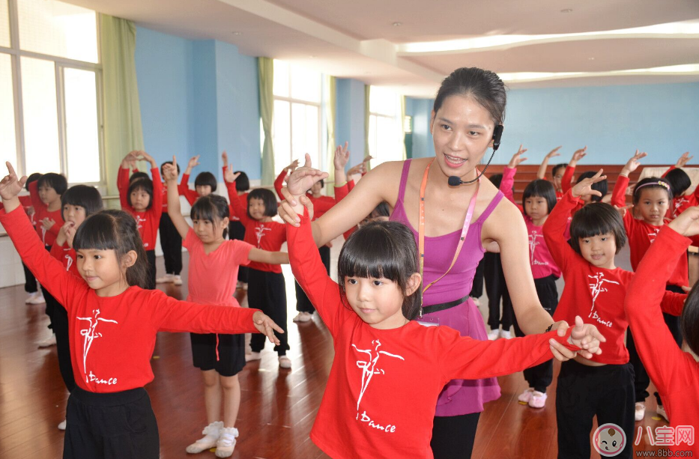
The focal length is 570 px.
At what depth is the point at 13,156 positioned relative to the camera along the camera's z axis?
21.2 ft

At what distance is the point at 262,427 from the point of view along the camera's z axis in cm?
292

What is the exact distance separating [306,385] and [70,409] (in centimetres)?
188

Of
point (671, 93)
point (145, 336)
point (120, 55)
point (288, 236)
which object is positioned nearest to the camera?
point (288, 236)

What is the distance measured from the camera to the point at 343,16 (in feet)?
27.2

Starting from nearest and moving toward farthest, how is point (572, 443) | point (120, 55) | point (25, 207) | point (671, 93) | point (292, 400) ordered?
point (572, 443) → point (292, 400) → point (25, 207) → point (120, 55) → point (671, 93)

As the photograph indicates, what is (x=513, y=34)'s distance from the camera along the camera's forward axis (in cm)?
1000

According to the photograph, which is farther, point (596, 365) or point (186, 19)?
point (186, 19)

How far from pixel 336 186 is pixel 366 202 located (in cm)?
219

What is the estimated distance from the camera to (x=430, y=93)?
16.5 m

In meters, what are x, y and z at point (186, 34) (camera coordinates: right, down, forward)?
(-2.39, -2.86, 8.28)

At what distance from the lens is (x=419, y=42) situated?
1102cm

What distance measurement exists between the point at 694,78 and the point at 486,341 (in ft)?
56.3

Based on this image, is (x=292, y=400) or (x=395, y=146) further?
(x=395, y=146)

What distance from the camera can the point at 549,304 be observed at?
11.6ft

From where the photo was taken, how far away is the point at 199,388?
3.44 meters

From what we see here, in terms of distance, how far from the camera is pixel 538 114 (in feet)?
58.5

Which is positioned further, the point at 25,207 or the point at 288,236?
the point at 25,207

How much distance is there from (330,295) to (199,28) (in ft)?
24.4

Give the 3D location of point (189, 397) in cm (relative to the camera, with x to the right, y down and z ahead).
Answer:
(-93, 98, 330)

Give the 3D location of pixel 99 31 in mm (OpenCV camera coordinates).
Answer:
(-3182, -2525, 7191)

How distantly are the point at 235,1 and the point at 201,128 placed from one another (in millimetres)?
2620

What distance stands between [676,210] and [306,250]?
3.94 meters
